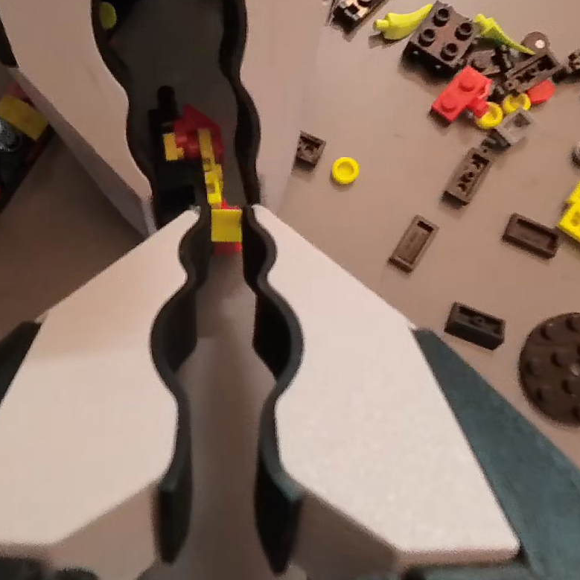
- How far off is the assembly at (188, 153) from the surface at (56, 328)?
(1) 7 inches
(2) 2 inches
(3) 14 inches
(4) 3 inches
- (4)
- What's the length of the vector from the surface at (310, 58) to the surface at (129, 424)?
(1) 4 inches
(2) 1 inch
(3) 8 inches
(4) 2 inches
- (1)
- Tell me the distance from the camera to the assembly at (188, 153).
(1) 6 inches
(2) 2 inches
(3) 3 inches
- (1)
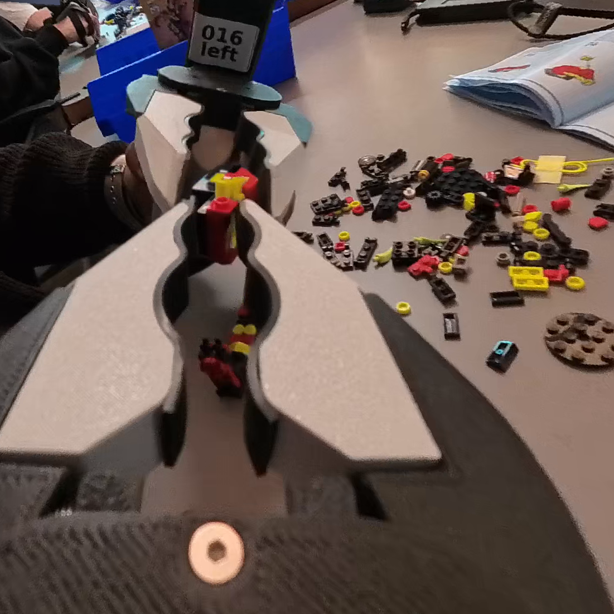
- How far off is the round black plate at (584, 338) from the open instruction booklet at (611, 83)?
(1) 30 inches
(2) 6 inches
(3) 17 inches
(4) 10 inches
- (4)
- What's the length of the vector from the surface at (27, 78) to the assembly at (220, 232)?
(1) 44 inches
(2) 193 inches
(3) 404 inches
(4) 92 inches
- (1)
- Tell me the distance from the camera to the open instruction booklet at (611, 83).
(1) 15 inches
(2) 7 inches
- (1)
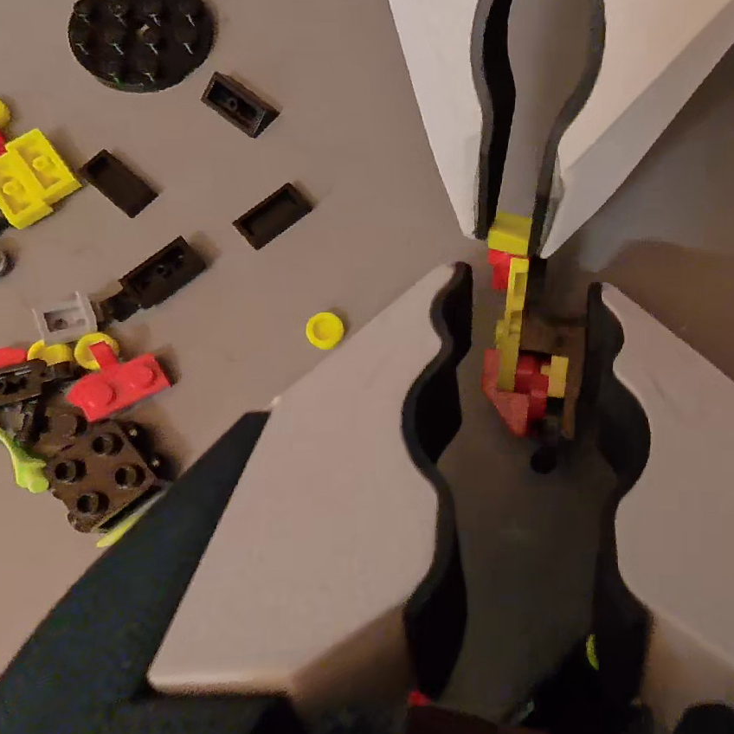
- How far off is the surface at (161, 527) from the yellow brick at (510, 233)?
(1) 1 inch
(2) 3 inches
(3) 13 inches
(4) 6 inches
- (2)
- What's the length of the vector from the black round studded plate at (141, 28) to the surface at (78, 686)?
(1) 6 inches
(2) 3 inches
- (1)
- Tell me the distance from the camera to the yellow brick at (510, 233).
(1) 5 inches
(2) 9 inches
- (1)
